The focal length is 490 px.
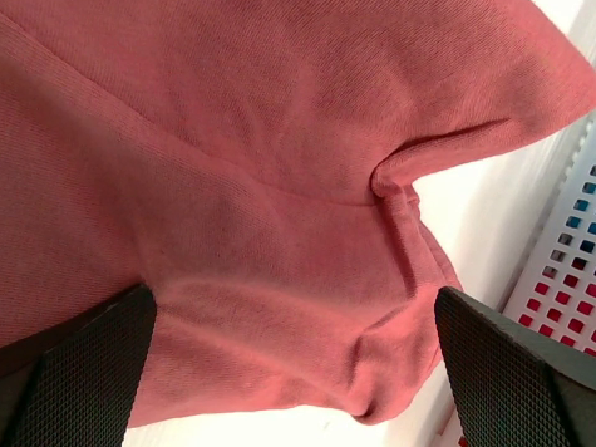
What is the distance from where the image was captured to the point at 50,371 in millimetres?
89

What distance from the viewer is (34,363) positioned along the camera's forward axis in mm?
86

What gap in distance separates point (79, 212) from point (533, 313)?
0.252 metres

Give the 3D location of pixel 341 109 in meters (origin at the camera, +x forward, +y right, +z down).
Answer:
(0.154, 0.014, -0.035)

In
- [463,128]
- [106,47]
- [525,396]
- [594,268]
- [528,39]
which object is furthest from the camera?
[594,268]

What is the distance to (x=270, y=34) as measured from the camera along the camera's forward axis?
0.449ft

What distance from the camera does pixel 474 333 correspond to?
115 mm

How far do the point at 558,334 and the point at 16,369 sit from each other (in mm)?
265

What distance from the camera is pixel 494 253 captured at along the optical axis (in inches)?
11.15

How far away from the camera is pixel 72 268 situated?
0.419 ft

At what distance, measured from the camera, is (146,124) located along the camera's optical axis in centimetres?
12.8

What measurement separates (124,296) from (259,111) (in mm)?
65

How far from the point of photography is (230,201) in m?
0.141

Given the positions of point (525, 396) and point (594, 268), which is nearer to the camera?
point (525, 396)

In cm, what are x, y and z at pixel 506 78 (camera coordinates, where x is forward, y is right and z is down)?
(15.6, 6.6, -4.6)

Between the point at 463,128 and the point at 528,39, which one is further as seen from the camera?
the point at 463,128

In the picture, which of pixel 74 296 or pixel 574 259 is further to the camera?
pixel 574 259

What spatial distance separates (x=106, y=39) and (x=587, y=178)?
265 mm

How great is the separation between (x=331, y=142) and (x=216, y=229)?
48mm

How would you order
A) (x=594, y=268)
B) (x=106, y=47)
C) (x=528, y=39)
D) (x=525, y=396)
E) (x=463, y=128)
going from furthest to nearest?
(x=594, y=268), (x=463, y=128), (x=528, y=39), (x=106, y=47), (x=525, y=396)

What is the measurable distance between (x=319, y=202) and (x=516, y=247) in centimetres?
18.1

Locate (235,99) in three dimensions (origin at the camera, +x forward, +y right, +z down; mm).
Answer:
(141, -18, -35)

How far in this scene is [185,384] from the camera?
0.157 meters
